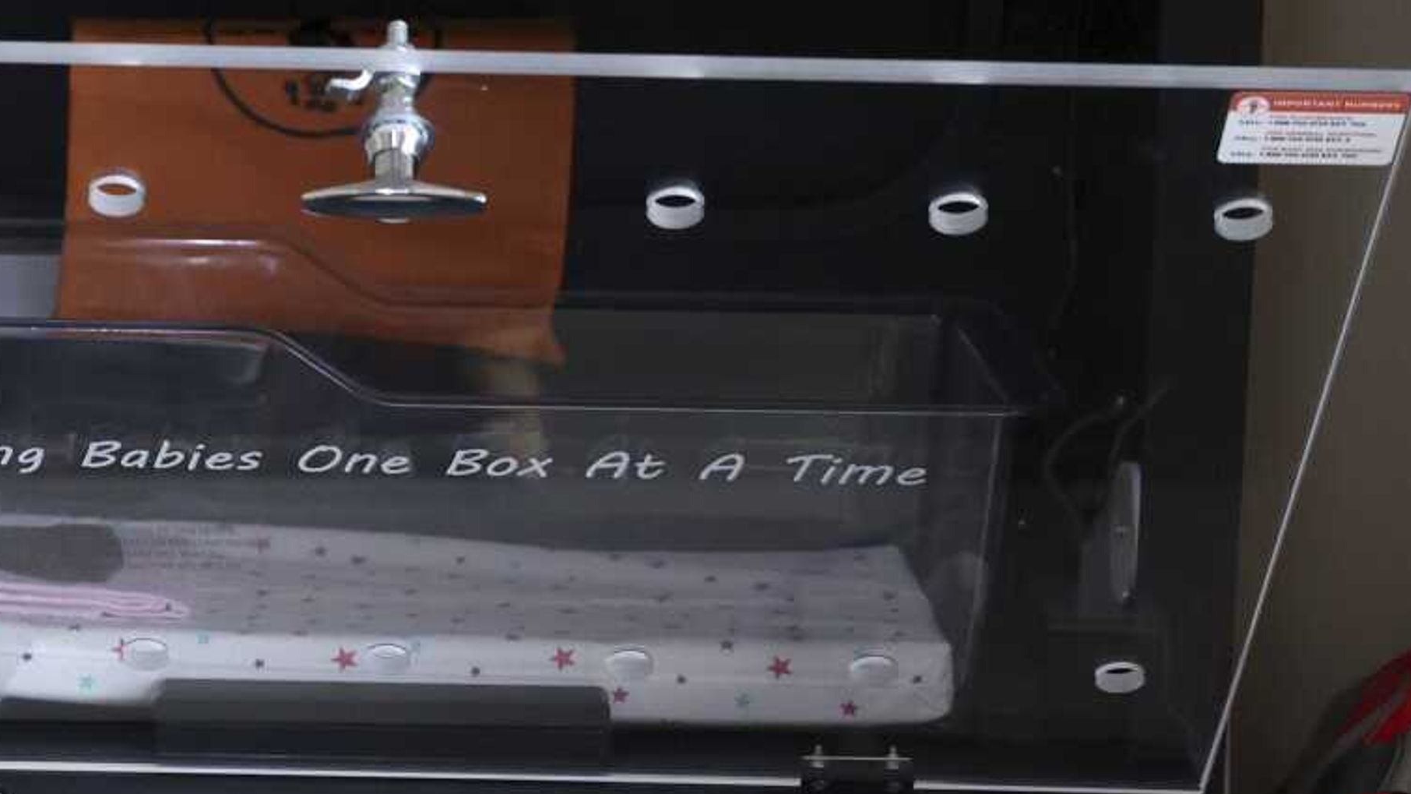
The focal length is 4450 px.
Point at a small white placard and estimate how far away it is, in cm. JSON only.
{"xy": [1312, 129], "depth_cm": 194.6}
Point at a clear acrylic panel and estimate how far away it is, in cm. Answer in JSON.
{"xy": [568, 384], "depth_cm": 203.7}
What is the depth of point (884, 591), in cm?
209.3
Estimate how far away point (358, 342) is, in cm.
203.1
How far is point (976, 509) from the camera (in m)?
2.057
